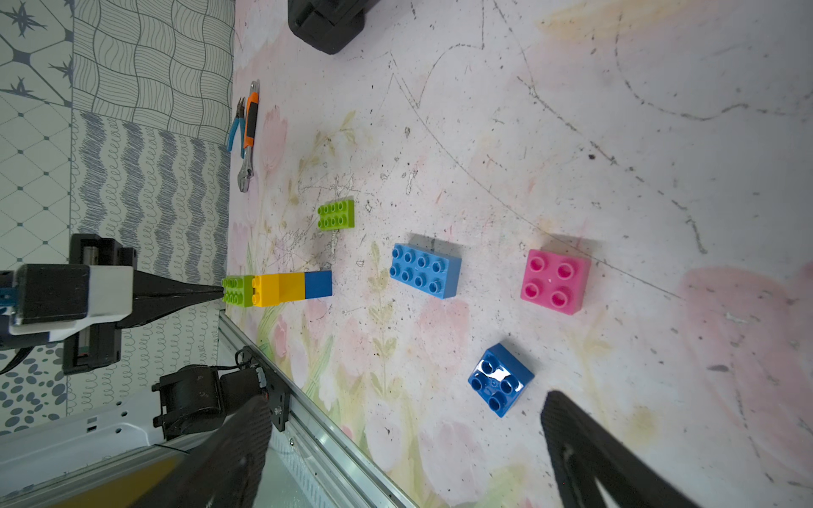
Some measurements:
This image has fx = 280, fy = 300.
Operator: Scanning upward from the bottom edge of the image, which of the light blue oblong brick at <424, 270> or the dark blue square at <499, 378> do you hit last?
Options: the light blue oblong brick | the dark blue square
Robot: the light blue oblong brick
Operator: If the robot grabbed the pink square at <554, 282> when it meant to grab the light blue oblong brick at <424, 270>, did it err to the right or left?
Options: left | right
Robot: right
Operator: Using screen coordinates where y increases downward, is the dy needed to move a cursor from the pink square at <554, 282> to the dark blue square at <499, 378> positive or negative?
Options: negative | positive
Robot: positive
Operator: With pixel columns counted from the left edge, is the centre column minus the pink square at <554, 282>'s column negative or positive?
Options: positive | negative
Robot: negative
